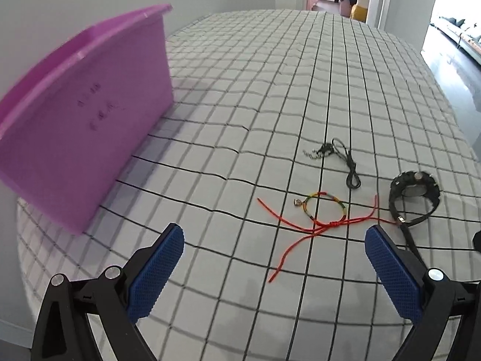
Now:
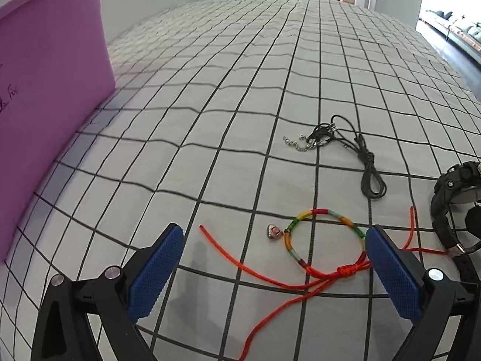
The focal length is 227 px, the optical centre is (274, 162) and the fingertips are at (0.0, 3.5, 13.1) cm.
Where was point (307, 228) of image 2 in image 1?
[315, 201]
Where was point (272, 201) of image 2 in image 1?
[297, 186]
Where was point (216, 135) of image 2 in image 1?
[262, 147]
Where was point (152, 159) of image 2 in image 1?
[221, 159]
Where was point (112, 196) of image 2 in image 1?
[195, 182]
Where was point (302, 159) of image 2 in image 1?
[313, 164]
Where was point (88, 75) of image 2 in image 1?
[158, 93]
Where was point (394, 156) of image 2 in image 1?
[370, 165]
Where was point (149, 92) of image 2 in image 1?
[206, 110]
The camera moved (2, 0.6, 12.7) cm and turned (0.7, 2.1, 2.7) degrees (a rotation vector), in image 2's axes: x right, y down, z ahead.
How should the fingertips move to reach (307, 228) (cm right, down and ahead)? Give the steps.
In image 1: (315, 201)
Lens distortion: small
Corrected for the turn = (315, 201) rotated by (-0.7, -2.1, -2.7) degrees = (308, 202)
Parallax in y = 202 - 228 = -26 px
Pixels from centre = 202 - 162 = 40 px
Depth = (focal length * move down - pixels from centre * move ahead) / parallax = (227 * 0.6 - 40 * 12.7) / (-26) = (136.2 - 508) / (-26) = -371.8 / (-26) = 14.3 cm
Right of the camera ≈ 2.2 cm
Down from the camera ≈ 4.3 cm
From the fingertips = (right, down, depth) - fingertips = (2.2, 4.3, 14.3) - (0.0, 3.5, 13.1) = (2.2, 0.8, 1.2) cm
Between the fingers? maybe
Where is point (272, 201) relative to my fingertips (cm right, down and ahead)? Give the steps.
In image 1: (297, 186)
Lens distortion: small
Corrected for the turn = (297, 186) rotated by (-0.7, -2.1, -2.7) degrees = (290, 188)
Parallax in x = 290 - 272 = 18 px
Pixels from centre = 290 - 274 = 16 px
Depth = (focal length * move right - pixels from centre * move ahead) / parallax = (227 * 2 - 16 * 12.7) / 18 = (454 - 203.2) / 18 = 250.8 / 18 = 13.9 cm
Right of the camera = (x - centre x) * depth / focal length = (272 - 274) * 13.9 / 227 = -0.1 cm
Down from the camera = (y - centre y) * depth / focal length = (201 - 162) * 13.9 / 227 = 2.4 cm
From the fingertips = (right, down, depth) - fingertips = (-0.1, 2.4, 13.9) - (0.0, 3.5, 13.1) = (-0.1, -1.1, 0.8) cm
Between the fingers? maybe
